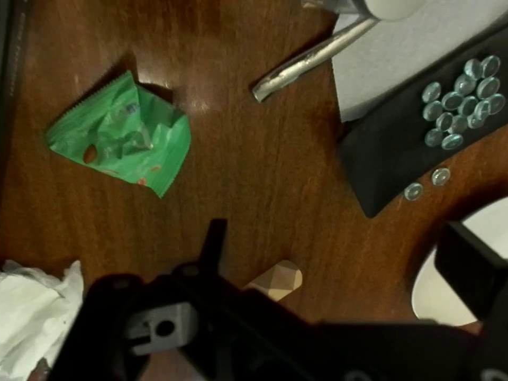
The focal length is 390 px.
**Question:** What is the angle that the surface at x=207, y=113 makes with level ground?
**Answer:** Approximately 0°

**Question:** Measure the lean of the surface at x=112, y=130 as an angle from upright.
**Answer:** Approximately 50°

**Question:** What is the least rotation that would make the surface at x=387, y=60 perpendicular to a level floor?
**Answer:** Approximately 88°

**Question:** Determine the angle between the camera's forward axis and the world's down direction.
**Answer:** Approximately 36°

